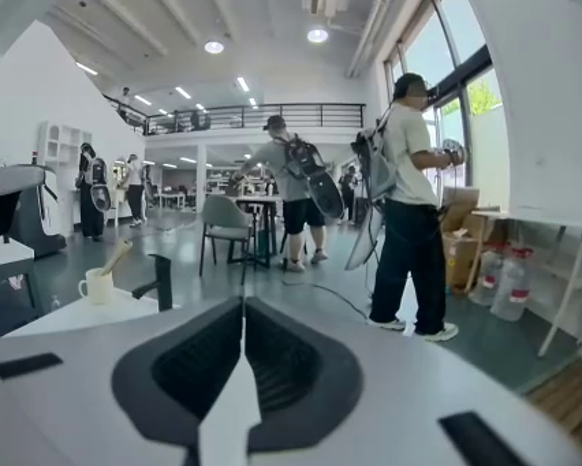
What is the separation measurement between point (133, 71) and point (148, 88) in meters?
1.049

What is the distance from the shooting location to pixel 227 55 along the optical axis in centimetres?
513.7

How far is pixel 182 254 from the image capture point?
2360 mm

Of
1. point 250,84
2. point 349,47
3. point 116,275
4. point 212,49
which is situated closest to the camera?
point 116,275

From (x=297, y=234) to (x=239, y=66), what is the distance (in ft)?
21.868

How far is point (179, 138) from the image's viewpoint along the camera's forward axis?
565.9cm

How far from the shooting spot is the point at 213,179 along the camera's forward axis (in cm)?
633.6

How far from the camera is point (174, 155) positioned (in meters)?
6.239

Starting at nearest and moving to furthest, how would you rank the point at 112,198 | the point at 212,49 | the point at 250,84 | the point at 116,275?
1. the point at 116,275
2. the point at 112,198
3. the point at 212,49
4. the point at 250,84

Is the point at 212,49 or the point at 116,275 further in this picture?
the point at 212,49

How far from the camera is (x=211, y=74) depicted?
5.419 metres

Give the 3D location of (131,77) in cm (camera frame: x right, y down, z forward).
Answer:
(-601.7, -592.3, 499.5)

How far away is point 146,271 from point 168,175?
6.202 metres

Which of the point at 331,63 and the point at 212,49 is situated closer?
the point at 212,49

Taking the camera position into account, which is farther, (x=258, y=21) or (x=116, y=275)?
(x=258, y=21)

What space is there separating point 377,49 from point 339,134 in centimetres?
259.2

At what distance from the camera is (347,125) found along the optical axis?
231.65 inches

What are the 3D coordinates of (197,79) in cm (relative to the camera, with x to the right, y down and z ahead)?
(-315.1, -535.5, 546.1)

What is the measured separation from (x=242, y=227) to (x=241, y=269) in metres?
0.633

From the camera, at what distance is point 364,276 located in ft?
7.306

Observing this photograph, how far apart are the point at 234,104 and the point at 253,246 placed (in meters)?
7.487

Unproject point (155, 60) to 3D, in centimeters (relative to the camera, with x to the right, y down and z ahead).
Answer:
(-485.6, -630.6, 486.6)

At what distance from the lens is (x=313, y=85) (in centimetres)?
561.2
